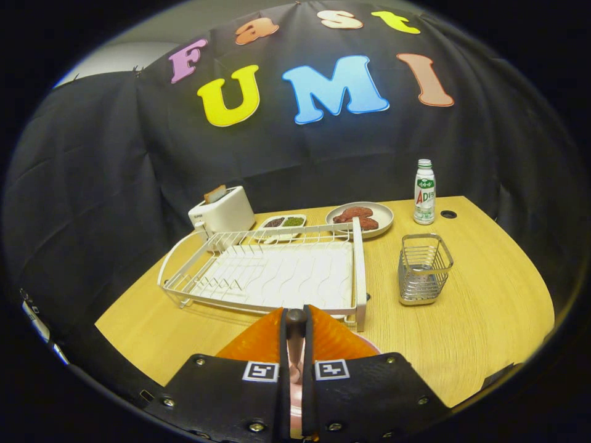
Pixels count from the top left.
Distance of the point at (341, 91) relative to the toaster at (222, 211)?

59.1 cm.

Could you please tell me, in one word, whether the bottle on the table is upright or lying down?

Upright

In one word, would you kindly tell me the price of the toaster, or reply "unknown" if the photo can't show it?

Unknown

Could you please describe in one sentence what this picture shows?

A gripper faces a wooden table holding a white dish rack, a toaster, a bottle, a wire basket and dishes of food, with colourful letters on a black cloth behind.

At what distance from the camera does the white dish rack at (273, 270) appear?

43.3 cm.

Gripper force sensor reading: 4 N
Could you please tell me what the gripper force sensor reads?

The gripper force sensor reads 4 N.

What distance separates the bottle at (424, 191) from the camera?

42.1 cm.

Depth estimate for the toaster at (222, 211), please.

54.6 cm.

